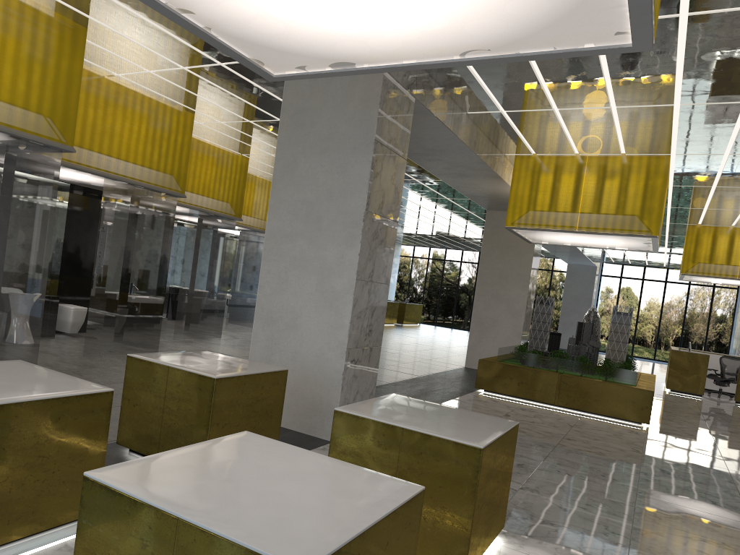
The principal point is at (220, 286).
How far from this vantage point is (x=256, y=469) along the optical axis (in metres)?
3.56

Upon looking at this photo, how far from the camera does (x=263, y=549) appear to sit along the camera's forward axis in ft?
8.33

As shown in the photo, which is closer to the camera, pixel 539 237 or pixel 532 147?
pixel 532 147

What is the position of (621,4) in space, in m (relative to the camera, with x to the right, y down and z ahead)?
(2.40, -1.68, 3.68)

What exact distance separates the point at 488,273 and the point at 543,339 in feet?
14.6

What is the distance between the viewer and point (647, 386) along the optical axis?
1415 cm

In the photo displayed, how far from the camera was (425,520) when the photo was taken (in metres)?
5.07

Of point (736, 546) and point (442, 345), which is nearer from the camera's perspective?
point (736, 546)

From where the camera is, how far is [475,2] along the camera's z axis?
3.89 meters

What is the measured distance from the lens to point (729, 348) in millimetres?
36546

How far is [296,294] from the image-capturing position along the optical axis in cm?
934

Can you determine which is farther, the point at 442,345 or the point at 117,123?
the point at 442,345

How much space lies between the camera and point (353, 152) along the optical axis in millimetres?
8916

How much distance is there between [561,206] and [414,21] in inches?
473

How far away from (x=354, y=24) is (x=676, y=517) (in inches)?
283

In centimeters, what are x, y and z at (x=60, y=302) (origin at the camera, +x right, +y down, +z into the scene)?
(-420, 41, 1621)

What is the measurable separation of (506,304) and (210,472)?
765 inches

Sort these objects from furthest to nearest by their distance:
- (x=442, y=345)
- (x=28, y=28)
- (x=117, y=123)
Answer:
(x=442, y=345), (x=117, y=123), (x=28, y=28)

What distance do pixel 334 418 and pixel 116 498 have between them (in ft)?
9.84

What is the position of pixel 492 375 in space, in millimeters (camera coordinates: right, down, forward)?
(6758, 2199, 15323)

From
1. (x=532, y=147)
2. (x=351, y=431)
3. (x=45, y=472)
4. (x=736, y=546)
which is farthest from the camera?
(x=532, y=147)

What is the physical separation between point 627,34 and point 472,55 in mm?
1011

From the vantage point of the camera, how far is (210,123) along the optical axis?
15.8 metres
